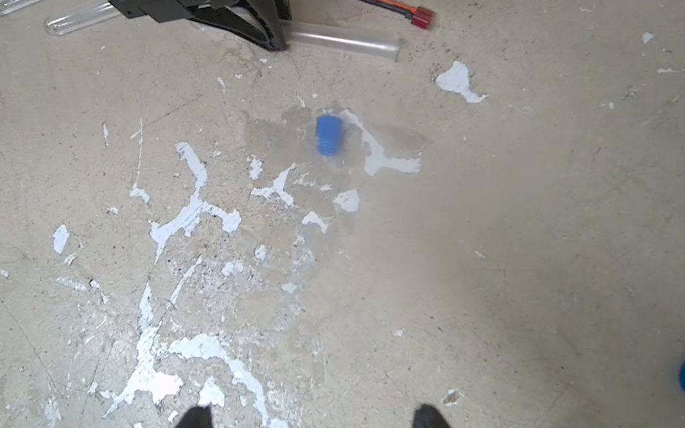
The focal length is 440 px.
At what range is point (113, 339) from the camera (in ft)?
0.849

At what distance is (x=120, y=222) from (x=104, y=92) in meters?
0.096

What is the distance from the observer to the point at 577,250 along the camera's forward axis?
9.62 inches

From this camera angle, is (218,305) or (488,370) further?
(218,305)

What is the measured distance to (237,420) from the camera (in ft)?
0.791

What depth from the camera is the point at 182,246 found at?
0.878 feet

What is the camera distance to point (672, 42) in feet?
0.873

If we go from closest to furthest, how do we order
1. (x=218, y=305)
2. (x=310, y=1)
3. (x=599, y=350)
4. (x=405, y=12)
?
(x=599, y=350) → (x=218, y=305) → (x=405, y=12) → (x=310, y=1)

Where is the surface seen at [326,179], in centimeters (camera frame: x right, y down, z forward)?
(-1.0, -2.0, 26.8)

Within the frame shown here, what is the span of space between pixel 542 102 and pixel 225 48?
0.684ft

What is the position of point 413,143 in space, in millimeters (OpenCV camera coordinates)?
(42, -41, 268)

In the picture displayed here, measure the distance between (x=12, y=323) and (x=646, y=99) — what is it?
1.317 ft

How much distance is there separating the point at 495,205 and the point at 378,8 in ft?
0.475

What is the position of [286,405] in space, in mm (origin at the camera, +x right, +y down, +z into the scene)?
(-31, 95, 240)

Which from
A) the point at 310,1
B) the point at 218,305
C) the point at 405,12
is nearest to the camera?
the point at 218,305

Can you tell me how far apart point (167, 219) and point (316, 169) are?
100mm

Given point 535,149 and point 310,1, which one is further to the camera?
point 310,1

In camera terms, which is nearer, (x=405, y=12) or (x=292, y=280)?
(x=292, y=280)

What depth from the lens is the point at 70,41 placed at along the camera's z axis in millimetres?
317

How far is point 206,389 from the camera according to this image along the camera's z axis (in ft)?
0.809

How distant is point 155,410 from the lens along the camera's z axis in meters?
0.247

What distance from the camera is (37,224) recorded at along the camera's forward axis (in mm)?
282

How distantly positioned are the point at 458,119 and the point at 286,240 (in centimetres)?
12.4
